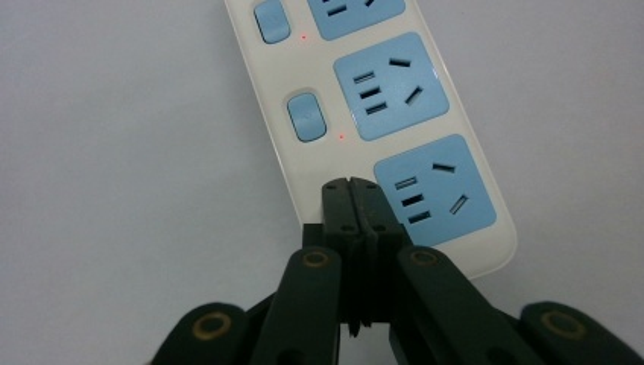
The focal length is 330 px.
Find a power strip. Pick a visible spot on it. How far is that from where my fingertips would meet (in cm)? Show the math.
Where the fingertips would meet: at (352, 201), depth ≈ 11.2 cm
Power strip: at (365, 117), depth ≈ 12.1 cm
Forward = object depth - fingertip depth = 12.1 - 11.2 = 0.9 cm
Right of the fingertips ≈ 0.6 cm
Down from the fingertips ≈ -3.0 cm
Straight-line distance = √(forward² + right² + down²) = √(0.9² + 0.6² + (-3.0)²) = 3.2 cm
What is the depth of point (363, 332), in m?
0.13
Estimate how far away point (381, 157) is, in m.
0.12
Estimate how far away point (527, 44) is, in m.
0.15
